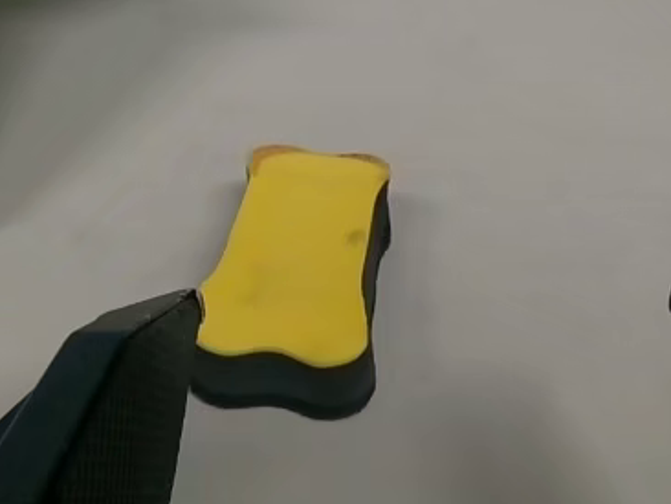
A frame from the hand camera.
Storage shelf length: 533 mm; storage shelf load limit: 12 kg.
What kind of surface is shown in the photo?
A plain, pale grey or off-white surface

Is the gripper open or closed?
The gripper is open.

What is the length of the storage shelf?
533 mm

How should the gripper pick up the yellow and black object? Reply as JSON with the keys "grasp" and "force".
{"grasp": "close the jaws on its two long sides", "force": "gentle to moderate"}

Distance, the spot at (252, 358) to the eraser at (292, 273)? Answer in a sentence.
I'd say 24 mm.

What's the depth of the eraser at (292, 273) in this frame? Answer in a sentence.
That's 162 mm.

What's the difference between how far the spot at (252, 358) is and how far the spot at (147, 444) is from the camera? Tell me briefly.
Roughly 66 mm.

